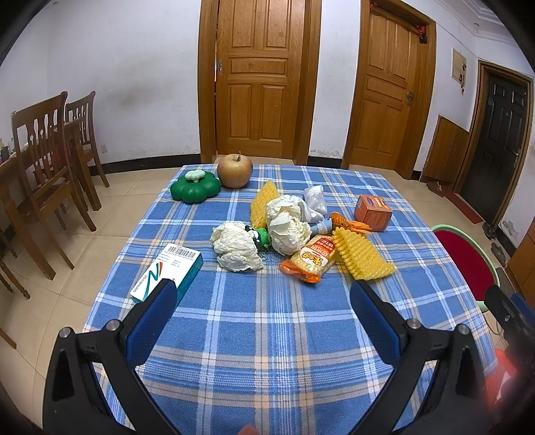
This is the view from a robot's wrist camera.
<question>If this photo were converted to a disparity image with closer points shown lighter, which would be darker, the white tissue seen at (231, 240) or the apple?</question>
<answer>The apple.</answer>
<question>If a radar at the camera scanned the scene, which of the apple or the white tissue would give the shorter echo delay?</question>
<answer>The white tissue.</answer>
